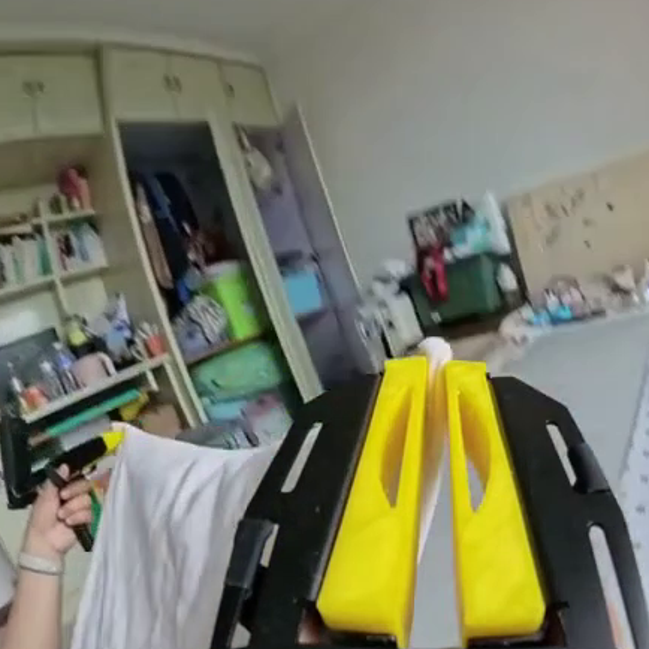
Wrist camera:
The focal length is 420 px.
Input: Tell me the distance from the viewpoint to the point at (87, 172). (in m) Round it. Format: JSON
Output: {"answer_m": 2.9}
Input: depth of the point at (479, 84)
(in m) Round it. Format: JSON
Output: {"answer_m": 2.4}
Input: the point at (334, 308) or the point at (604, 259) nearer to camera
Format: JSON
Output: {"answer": "point at (604, 259)"}
